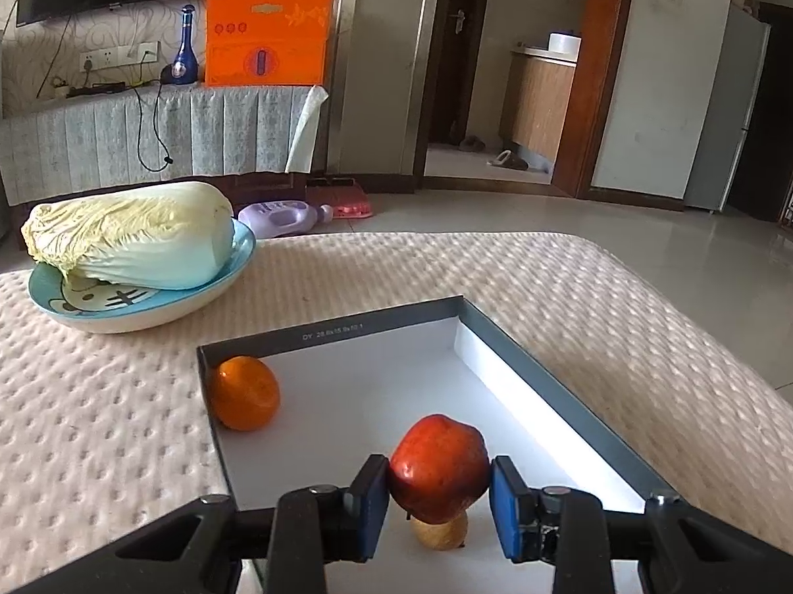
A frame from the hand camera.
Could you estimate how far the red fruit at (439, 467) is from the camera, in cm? Approximately 13.4 cm.
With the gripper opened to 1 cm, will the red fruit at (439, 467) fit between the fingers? No.
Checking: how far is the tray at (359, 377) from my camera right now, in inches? Estimated at 11.6 in.
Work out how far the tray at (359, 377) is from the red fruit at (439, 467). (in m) approx 0.168 m
